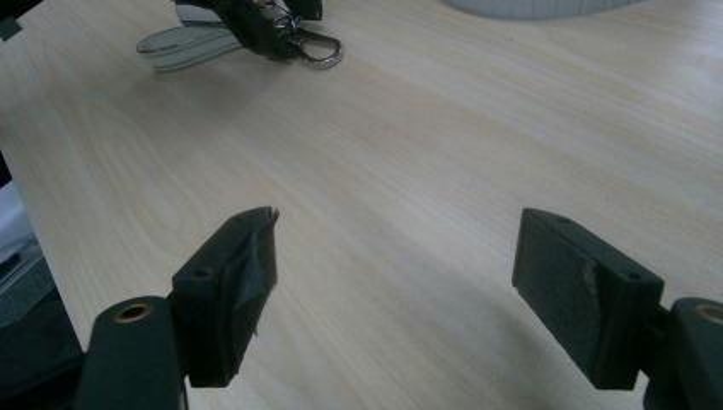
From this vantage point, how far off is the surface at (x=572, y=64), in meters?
0.166 metres

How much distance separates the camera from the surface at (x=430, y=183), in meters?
0.156 metres

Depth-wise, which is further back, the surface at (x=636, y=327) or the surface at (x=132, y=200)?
the surface at (x=132, y=200)

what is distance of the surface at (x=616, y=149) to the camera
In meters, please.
0.142 metres

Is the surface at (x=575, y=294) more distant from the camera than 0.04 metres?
yep

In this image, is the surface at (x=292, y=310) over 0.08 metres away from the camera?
yep

